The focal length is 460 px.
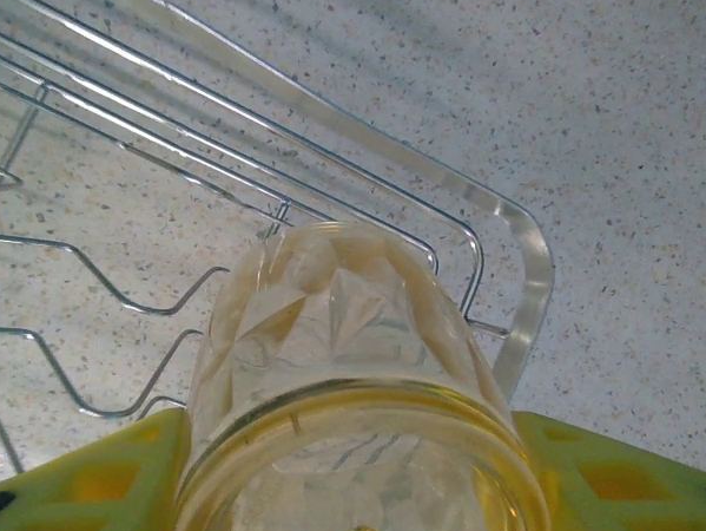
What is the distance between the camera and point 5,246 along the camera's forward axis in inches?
8.15

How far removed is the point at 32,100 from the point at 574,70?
0.930ft

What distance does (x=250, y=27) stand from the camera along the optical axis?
0.229 meters

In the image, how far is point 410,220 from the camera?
0.807 ft

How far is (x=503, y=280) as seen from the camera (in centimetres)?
25.7

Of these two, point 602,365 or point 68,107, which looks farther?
point 602,365

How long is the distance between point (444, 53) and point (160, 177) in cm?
16.2

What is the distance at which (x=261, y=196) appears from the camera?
230 millimetres

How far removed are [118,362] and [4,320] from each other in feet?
0.175

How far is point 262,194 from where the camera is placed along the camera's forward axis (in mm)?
230

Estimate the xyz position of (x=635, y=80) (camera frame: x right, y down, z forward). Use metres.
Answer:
(0.168, -0.110, 0.274)

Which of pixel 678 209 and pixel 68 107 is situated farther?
pixel 678 209

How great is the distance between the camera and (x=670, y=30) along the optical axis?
279mm

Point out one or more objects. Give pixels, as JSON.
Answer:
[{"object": "pale tan faceted cup", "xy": [342, 358]}]

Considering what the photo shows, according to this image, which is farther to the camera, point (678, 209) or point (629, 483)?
point (678, 209)

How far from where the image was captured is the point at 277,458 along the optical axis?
73 mm

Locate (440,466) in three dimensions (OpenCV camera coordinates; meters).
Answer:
(0.015, 0.035, 0.080)

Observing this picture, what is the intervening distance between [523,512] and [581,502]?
0.021 meters
